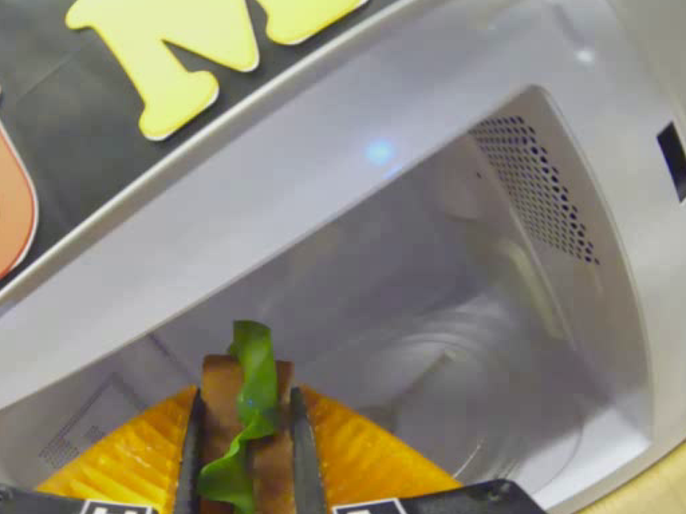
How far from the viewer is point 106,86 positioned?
42.0 cm

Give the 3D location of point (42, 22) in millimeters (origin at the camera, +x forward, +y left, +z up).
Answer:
(385, 382, 360)

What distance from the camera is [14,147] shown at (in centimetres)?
41.4

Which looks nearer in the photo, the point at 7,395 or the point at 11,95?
the point at 7,395

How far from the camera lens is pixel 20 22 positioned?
0.377m

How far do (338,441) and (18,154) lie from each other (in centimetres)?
55.0

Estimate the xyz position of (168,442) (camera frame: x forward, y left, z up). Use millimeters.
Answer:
(102, 44, -60)

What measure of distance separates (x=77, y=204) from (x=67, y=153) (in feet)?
0.245

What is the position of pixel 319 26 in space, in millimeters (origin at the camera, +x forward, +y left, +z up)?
(426, 11, 296)

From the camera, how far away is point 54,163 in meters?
0.428

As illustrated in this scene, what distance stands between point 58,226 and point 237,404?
460 millimetres

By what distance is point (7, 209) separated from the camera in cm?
42.7

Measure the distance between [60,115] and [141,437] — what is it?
49.9 centimetres

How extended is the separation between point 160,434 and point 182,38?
48.7 centimetres

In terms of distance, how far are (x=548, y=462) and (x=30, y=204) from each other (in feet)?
1.952

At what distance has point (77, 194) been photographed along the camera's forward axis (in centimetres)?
44.0

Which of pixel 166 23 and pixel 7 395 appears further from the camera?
pixel 166 23

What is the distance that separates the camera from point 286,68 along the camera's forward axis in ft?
1.436

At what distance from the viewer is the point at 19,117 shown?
407 millimetres

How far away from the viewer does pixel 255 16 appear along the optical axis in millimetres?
420
